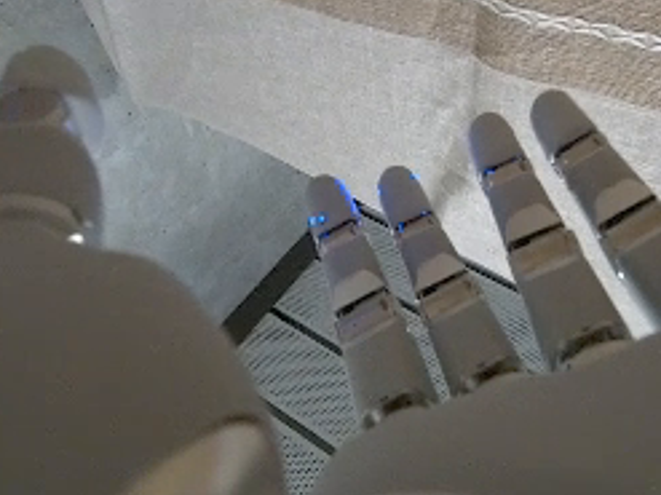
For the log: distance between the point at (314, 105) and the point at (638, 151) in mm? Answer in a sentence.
Measured in 3D, the distance from the point at (314, 105) to the point at (638, 151) is 398 millimeters.

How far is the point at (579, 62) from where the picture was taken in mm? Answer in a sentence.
Relative to the camera, the point at (579, 62) sits at a depth of 459 millimeters.

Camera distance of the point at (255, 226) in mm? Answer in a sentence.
The image puts the point at (255, 226) at a depth of 1551 millimeters.

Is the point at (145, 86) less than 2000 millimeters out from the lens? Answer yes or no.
Yes

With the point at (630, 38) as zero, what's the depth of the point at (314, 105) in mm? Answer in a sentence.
The point at (314, 105) sits deeper in the scene than the point at (630, 38), by 323 millimeters.

